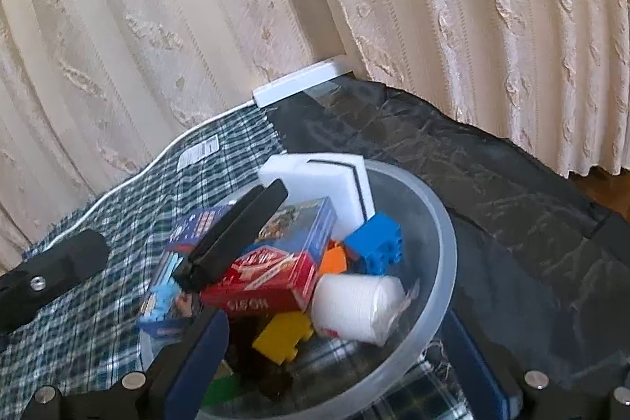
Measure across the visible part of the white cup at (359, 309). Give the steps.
Actual size ≈ 3.5 cm
Edges: (354, 341), (365, 275)
Apparent size = √((365 − 354)² + (341 − 275)²) = 67 px
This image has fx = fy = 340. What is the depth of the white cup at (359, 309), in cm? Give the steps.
Depth = focal length × actual size ÷ apparent size = 340 × 3.5 ÷ 67 = 17.8 cm
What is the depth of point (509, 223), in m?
0.22
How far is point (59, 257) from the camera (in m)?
0.10
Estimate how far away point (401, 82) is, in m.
0.63
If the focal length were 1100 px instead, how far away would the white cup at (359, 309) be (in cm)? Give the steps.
Depth = focal length × actual size ÷ apparent size = 1100 × 3.5 ÷ 67 = 57.5 cm
